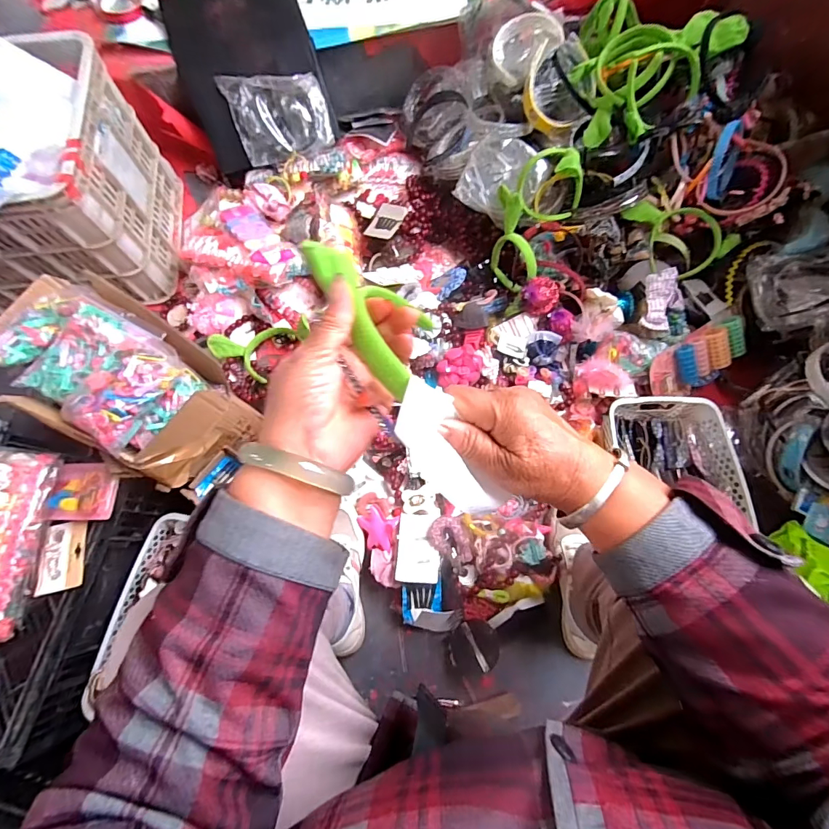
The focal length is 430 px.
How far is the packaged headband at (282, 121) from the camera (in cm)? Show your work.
Edges: (240, 76), (271, 166)
Actual span ~ 19.9 cm
Span in pixels = sqrt((271 - 240)**2 + (166 - 76)**2) = 95 px
Depth = focal length * actual span / span in pixels = 430 * 19.9 / 95 = 90.1 cm
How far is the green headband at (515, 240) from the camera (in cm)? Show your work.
Edges: (499, 188), (520, 290)
Actual span ~ 20.2 cm
Span in pixels = sqrt((520 - 499)**2 + (290 - 188)**2) = 104 px
Depth = focal length * actual span / span in pixels = 430 * 20.2 / 104 = 83.5 cm
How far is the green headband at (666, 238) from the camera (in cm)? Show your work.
Edges: (630, 206), (711, 265)
Actual span ~ 18.7 cm
Span in pixels = sqrt((711 - 630)**2 + (265 - 206)**2) = 100 px
Depth = focal length * actual span / span in pixels = 430 * 18.7 / 100 = 80.4 cm
